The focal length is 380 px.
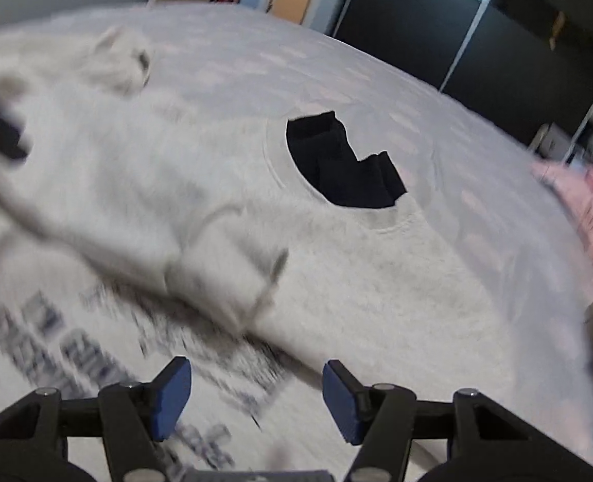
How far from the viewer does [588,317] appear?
0.531 metres

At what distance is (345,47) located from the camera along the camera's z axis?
1.303 metres

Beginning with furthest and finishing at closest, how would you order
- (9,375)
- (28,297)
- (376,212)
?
(376,212) → (28,297) → (9,375)

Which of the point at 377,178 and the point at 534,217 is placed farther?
the point at 534,217

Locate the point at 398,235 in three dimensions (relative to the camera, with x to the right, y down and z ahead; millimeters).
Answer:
(104, -7, 383)

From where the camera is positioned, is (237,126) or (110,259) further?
(237,126)

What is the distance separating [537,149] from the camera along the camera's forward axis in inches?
72.22

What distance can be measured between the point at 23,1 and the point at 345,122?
1.555 m

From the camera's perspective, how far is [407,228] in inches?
15.32

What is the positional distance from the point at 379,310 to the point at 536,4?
4419 mm

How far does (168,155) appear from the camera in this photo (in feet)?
0.995

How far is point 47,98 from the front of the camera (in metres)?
0.366

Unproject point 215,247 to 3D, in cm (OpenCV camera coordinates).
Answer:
(-5.3, 0.4, 25.3)

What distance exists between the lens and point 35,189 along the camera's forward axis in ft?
0.824

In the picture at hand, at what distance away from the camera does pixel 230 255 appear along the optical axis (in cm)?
25.4

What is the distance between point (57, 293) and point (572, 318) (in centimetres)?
67.4

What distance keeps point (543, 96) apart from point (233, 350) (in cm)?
246.0

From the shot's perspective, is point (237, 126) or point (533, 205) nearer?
point (237, 126)

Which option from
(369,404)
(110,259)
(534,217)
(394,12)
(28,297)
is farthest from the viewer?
(394,12)

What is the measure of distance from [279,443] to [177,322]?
101 mm

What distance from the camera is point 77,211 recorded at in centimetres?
24.7

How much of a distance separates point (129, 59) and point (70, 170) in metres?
0.318

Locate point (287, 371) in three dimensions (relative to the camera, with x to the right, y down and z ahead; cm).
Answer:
(-0.5, 8.3, 23.9)
